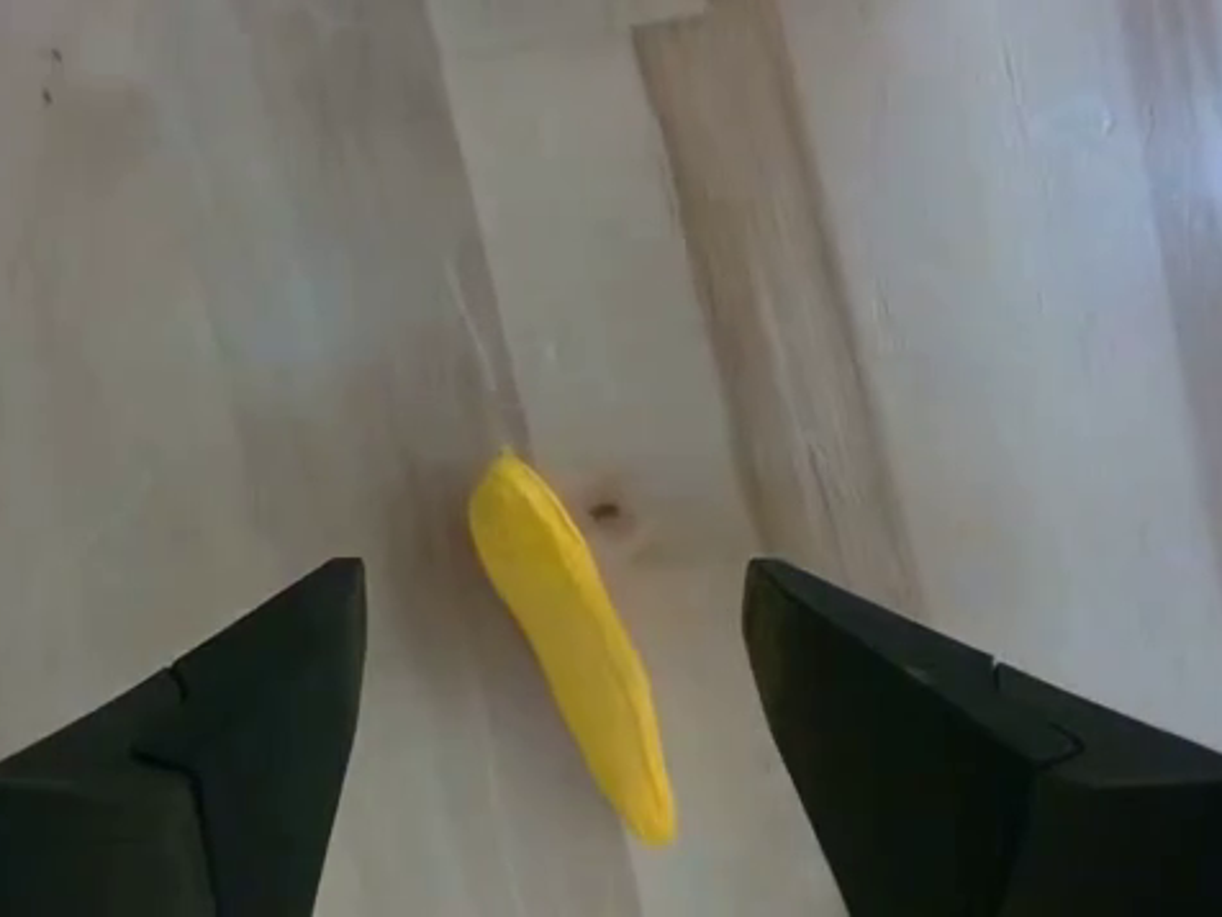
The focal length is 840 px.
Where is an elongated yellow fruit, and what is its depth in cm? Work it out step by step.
Pixel: (571, 640)
Edges: (488, 465), (676, 821)
Size in pixels = √((676 − 488)² + (821 − 465)²) = 403 px
Physical size ≈ 6.3 cm
Distance = focal length × physical size / size in pixels = 840 × 6.3 / 403 = 13.1 cm
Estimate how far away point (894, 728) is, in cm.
7.6
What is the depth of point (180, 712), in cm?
6.4
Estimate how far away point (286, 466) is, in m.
0.13
